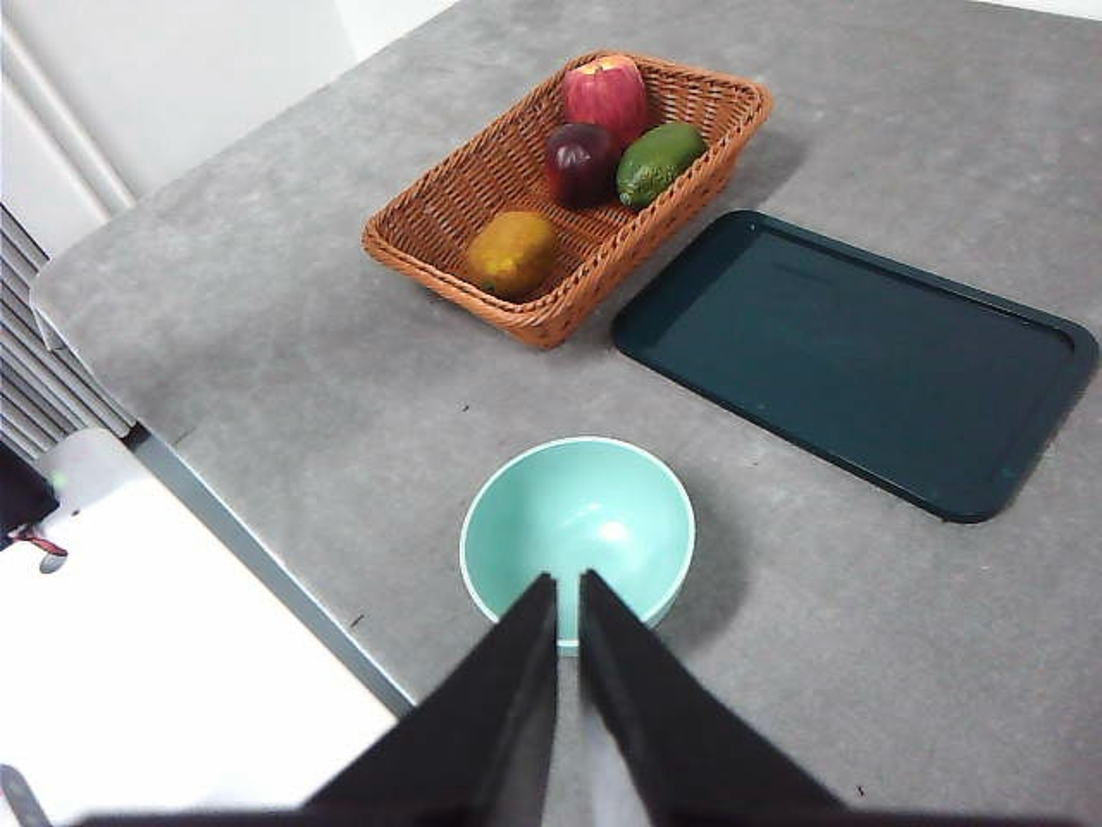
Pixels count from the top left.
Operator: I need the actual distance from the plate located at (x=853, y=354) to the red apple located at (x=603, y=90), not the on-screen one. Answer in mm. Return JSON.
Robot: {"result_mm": 290}
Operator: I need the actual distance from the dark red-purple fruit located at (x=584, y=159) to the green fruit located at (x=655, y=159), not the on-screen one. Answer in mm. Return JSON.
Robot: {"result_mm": 53}
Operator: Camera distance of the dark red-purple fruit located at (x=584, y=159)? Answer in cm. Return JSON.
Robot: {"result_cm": 58.1}
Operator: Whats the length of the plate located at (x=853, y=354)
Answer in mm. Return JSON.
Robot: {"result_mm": 268}
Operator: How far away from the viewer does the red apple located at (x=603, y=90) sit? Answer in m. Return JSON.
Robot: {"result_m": 0.611}
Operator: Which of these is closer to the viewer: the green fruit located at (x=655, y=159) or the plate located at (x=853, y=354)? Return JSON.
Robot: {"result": "plate"}
